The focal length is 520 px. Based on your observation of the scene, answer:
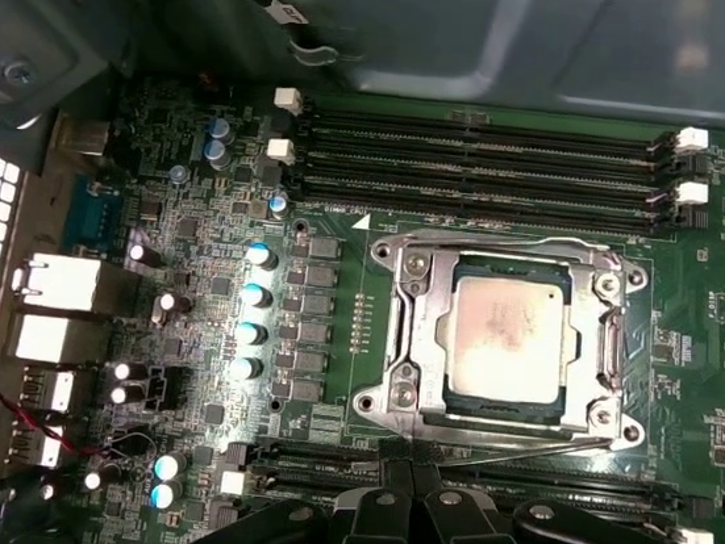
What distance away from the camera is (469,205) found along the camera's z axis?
19.2 centimetres

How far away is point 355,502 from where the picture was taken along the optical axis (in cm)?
11.2

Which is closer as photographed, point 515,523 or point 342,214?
point 515,523

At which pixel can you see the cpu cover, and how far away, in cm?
(411, 321), 18.6 cm

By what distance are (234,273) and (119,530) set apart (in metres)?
0.098

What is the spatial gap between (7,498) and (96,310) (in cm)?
6.4

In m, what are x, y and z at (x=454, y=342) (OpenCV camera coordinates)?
(0.032, 0.025, 0.182)

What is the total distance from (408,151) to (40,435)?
16.1 cm

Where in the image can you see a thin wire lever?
(544, 452)

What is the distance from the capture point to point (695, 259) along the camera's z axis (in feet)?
0.624

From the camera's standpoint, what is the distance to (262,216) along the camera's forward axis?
0.197m

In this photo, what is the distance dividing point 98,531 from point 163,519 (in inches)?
0.92

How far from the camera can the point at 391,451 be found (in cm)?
17.7

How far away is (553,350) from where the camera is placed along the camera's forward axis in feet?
0.589

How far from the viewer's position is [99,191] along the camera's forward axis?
200 mm

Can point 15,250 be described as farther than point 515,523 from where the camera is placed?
Yes

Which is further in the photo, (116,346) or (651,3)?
(116,346)

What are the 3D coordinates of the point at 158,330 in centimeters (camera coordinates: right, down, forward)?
(-7.5, 2.2, 19.5)

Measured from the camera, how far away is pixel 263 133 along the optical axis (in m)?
0.205
